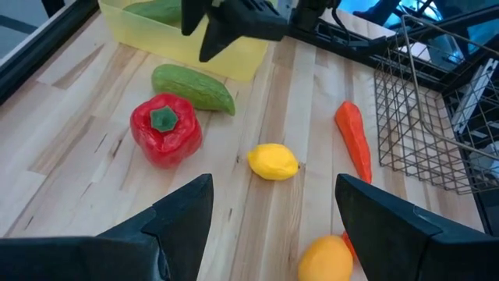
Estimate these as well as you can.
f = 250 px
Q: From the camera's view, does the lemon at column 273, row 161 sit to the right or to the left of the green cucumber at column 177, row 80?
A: right
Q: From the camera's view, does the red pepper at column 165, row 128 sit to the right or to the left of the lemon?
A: left
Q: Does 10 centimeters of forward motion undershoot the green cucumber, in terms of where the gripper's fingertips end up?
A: Yes.
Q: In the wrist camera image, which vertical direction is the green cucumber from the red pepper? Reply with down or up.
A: up
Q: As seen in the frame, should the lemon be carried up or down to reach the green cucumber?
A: up
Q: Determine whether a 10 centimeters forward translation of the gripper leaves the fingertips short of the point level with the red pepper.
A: Yes.
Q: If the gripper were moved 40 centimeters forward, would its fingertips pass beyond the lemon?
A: Yes.
